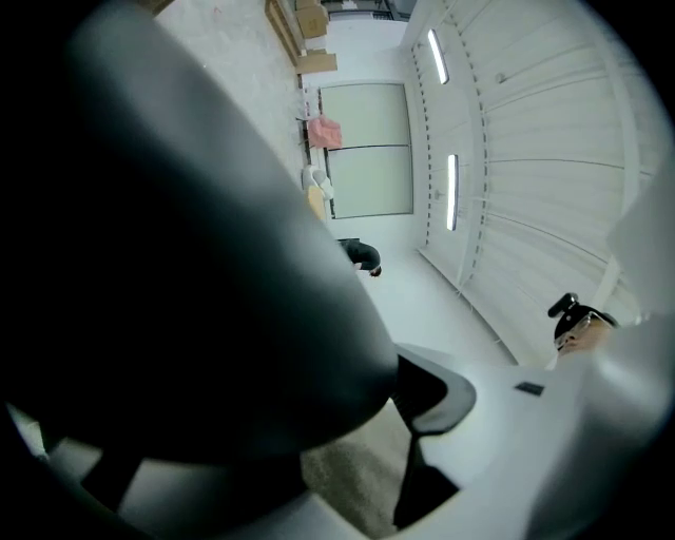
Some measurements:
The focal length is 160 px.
larger camera distance point (408, 330) or point (363, 170) = point (363, 170)
viewer distance to point (405, 148) = 3.21 m
estimated 3D distance, point (366, 231) to point (359, 180) = 1.30 m
